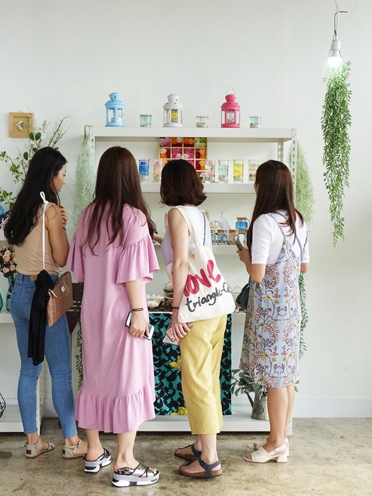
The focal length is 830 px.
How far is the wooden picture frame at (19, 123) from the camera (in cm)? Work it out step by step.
Edge pixels: (21, 112), (21, 137)
True span ≈ 15.8 cm
Span in pixels = 137 - 112 = 25 px
Distance from the camera = focal length · true span / span in pixels = 830 · 15.8 / 25 = 524.6 cm
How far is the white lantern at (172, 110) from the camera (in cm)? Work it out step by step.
Edge pixels: (173, 93), (172, 126)
True span ≈ 19.6 cm
Span in pixels = √((173 - 172)² + (126 - 93)²) = 33 px
Distance from the camera = focal length · true span / span in pixels = 830 · 19.6 / 33 = 493.0 cm
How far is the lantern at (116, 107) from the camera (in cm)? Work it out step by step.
Edge pixels: (113, 92), (114, 126)
True span ≈ 20.0 cm
Span in pixels = √((114 - 113)² + (126 - 92)²) = 34 px
Distance from the camera = focal length · true span / span in pixels = 830 · 20.0 / 34 = 488.2 cm
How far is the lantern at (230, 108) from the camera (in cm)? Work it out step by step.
Edge pixels: (230, 94), (230, 127)
True span ≈ 19.8 cm
Span in pixels = 127 - 94 = 33 px
Distance from the camera = focal length · true span / span in pixels = 830 · 19.8 / 33 = 498.0 cm
